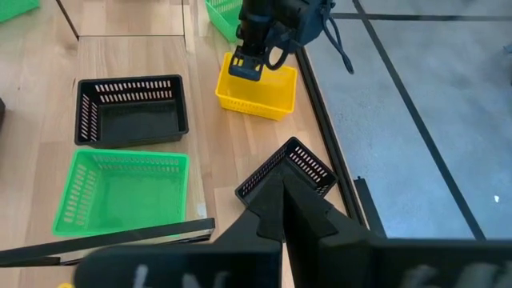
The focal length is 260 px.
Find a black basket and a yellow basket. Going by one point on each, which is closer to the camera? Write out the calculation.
Black basket: at (130, 108), depth ≈ 45.7 cm
Yellow basket: at (254, 92), depth ≈ 56.2 cm
Compare the depths: 45.7 < 56.2
Closer: black basket
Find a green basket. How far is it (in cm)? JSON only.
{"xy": [125, 193], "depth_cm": 40.4}
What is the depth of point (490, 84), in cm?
199.5
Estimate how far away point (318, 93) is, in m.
0.571
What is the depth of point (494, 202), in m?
1.531
